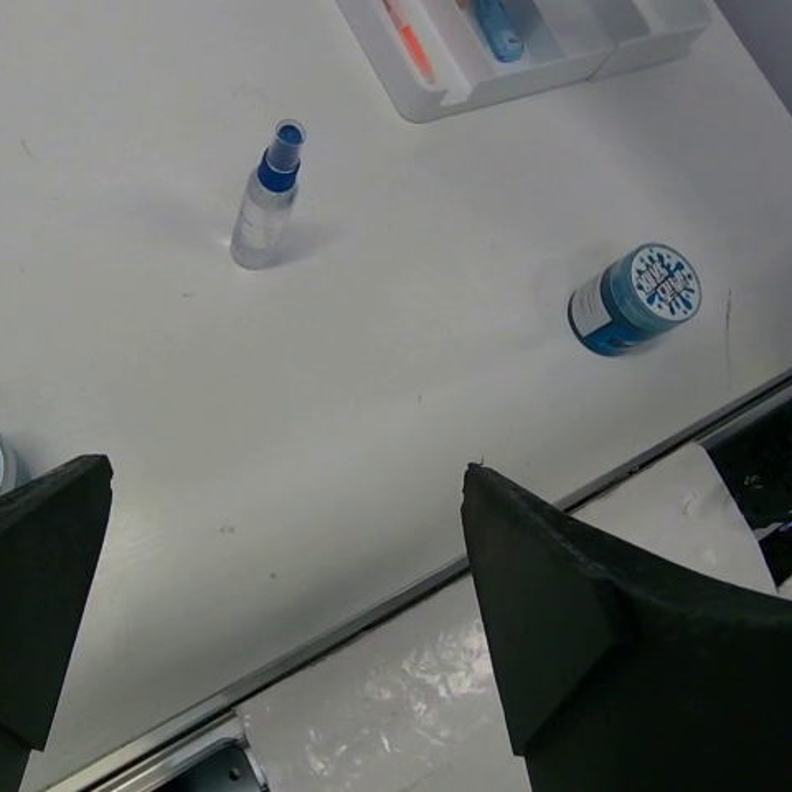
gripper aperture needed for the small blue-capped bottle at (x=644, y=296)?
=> 6.1 centimeters.
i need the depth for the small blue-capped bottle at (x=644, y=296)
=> 45.1 centimeters.
